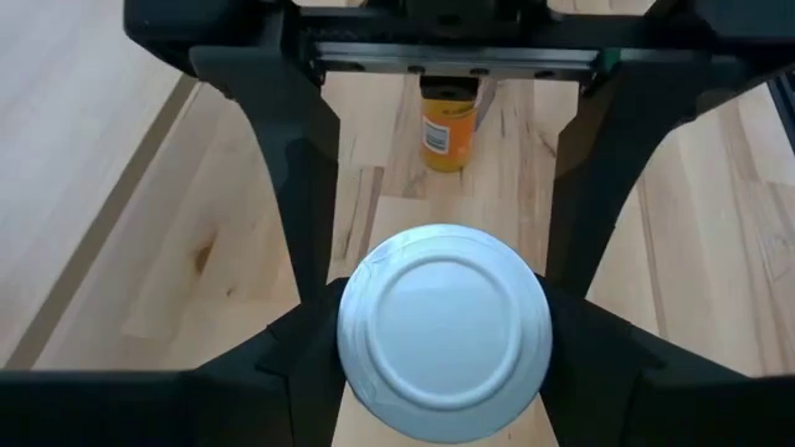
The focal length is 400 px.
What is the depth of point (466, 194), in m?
0.35
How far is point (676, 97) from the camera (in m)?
0.10
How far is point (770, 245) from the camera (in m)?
0.32
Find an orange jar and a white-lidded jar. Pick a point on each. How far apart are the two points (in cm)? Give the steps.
Orange jar: pixel (451, 135), depth: about 32.4 cm
White-lidded jar: pixel (445, 324), depth: about 8.2 cm
Gap across the image: about 9.9 cm
Depth gap = 32.4 - 8.2 = 24.2 cm
Distance = sqrt(gap across the image^2 + depth gap^2) = sqrt(9.9^2 + 24.2^2) = 26.1 cm
